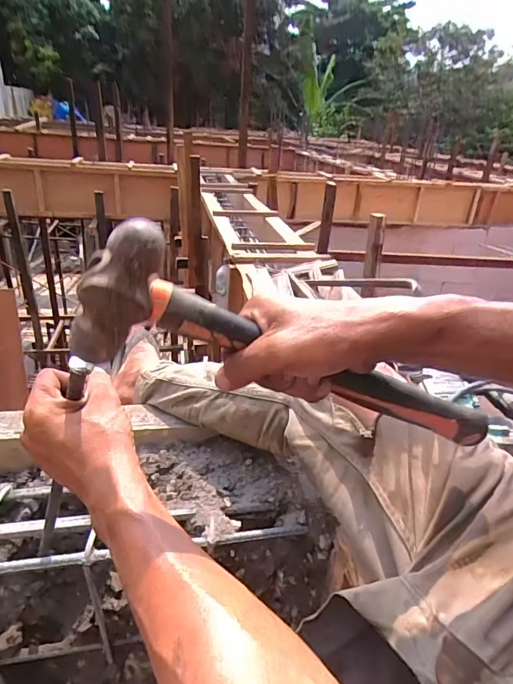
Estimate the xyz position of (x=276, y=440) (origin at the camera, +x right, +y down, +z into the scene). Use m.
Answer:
(0.027, 0.133, 0.581)

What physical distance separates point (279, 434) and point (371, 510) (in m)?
0.16

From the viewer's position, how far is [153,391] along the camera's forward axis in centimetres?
71.7

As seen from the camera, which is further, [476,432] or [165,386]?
[165,386]

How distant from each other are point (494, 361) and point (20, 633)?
0.68 metres

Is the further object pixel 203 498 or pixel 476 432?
pixel 203 498

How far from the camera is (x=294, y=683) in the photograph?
21.3 centimetres

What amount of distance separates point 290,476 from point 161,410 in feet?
0.78

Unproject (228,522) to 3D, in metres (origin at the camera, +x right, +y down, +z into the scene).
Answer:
(-0.038, 0.244, 0.580)

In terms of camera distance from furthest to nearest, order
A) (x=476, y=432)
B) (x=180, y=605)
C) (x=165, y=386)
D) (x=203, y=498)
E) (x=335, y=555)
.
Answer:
(x=165, y=386) > (x=203, y=498) > (x=335, y=555) > (x=476, y=432) > (x=180, y=605)

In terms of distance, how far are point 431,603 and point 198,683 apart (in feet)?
0.73

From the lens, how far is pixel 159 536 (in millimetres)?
281

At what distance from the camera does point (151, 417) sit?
69.8 cm

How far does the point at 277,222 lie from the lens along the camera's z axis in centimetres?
204.6

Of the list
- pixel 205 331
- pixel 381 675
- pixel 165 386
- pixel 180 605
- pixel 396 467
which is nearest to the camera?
pixel 180 605

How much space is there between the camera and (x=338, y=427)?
1.646ft

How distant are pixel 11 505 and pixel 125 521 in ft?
1.44

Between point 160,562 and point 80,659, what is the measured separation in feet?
1.70

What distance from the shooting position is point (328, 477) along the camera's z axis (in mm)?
502

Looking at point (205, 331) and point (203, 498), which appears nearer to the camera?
point (205, 331)

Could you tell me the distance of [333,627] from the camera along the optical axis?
0.37 m

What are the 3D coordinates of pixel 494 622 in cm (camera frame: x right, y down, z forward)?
(17.8, 21.0, 32.0)

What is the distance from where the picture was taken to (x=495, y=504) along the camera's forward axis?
404 mm
